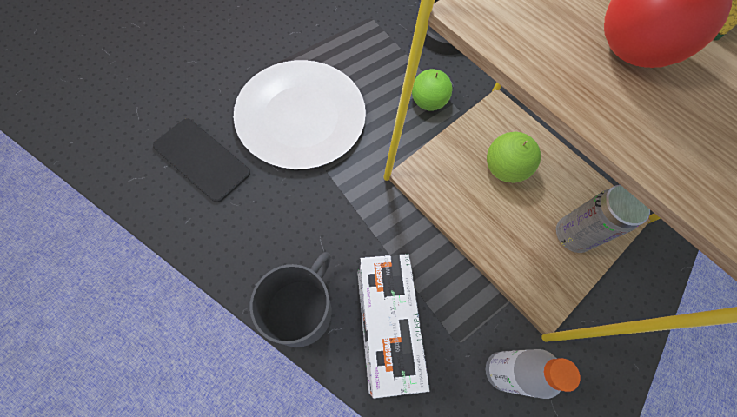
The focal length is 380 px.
Let me know the depth of the box located at (391, 327). Give it in centimeters.
Answer:
44.7 cm.
What's the straight distance from the box located at (391, 327) over to the plate located at (299, 114)? Give it in centimeters.
Answer:
39.3 cm.
Looking at this photo, what's the depth of the point at (401, 257)? Give it in centimeters.
Answer:
48.0 cm.
Tell me by how much the plate located at (299, 114) is farther from the camera than the mug located at (293, 303). Give it in centimeters.
Answer:
11.9 cm.
